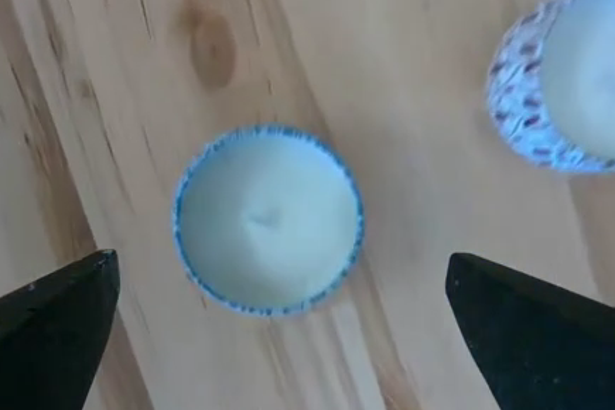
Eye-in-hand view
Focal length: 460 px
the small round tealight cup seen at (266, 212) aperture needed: 0.061 metres
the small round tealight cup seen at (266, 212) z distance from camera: 0.149 metres
